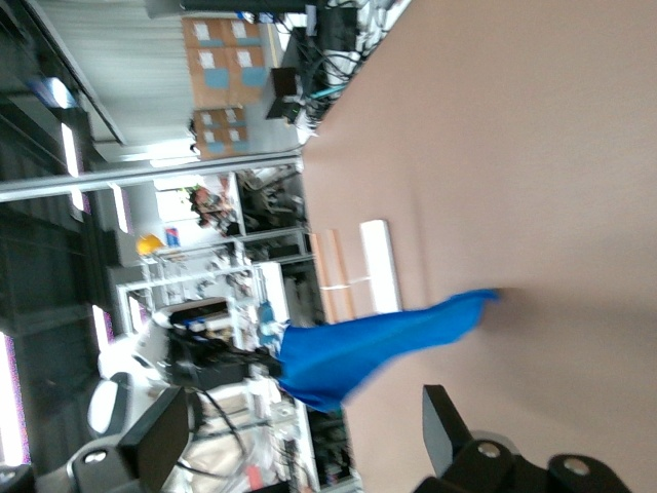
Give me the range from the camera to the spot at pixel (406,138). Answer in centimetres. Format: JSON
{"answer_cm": 71.5}
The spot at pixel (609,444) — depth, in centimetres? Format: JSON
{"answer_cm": 41.9}
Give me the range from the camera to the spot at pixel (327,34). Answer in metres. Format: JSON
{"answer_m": 0.925}
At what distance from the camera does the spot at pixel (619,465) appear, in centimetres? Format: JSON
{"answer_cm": 41.1}
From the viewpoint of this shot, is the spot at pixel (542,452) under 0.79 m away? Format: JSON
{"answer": true}
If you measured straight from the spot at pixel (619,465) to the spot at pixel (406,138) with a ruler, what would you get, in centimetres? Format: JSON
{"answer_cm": 54.8}
